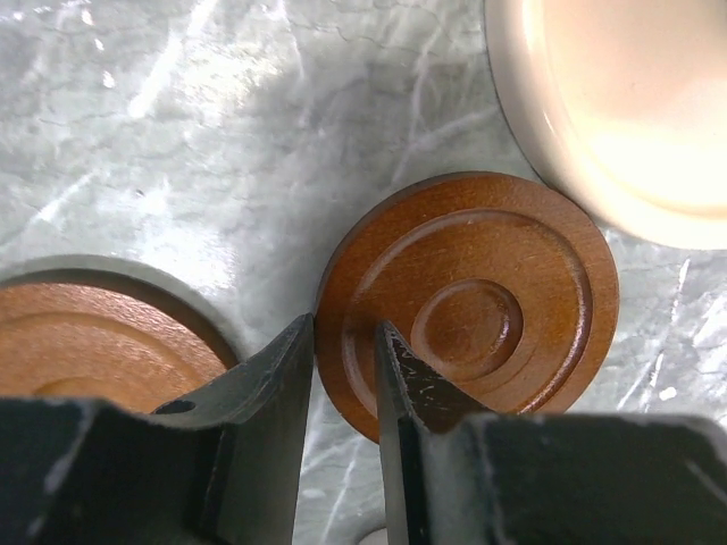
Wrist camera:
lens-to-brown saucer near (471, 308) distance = 6.2 in
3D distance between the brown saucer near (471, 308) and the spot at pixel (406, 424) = 3.9 in
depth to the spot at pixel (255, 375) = 3.7 in
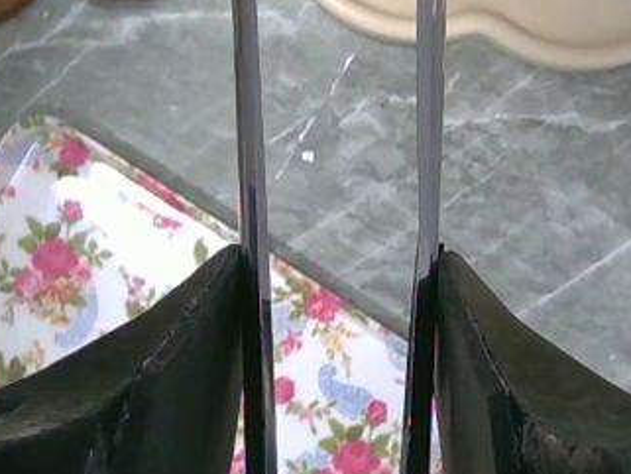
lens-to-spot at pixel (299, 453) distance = 17.7 in
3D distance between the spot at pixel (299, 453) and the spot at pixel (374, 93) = 8.1 in
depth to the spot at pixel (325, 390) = 17.4 in
